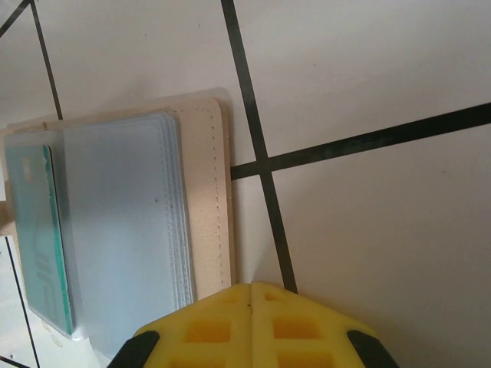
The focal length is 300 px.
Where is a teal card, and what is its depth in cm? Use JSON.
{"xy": [29, 164], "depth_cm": 13.9}
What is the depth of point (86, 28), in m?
0.119
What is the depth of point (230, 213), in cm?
9.1
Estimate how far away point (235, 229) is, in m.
0.093
